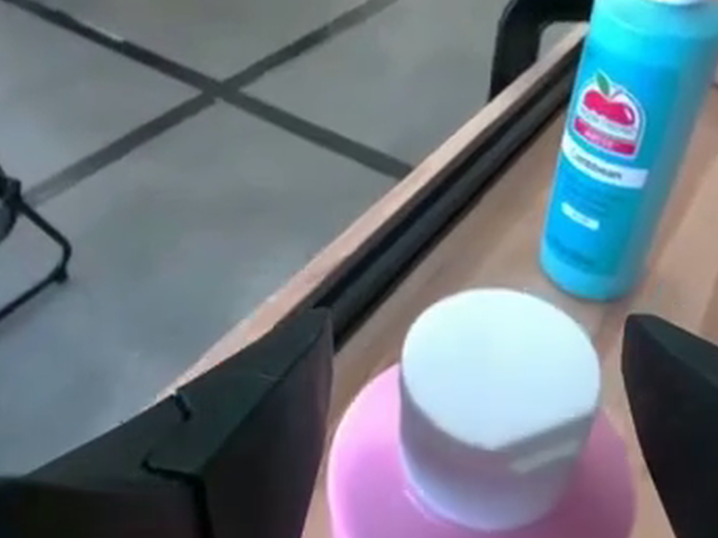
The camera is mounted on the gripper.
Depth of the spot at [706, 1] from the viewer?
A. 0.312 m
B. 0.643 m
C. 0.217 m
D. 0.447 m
C. 0.217 m
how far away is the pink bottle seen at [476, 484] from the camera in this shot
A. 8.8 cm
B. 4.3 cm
A. 8.8 cm
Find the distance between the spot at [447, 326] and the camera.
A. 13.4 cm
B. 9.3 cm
B. 9.3 cm
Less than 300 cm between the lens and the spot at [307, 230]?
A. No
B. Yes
B. Yes
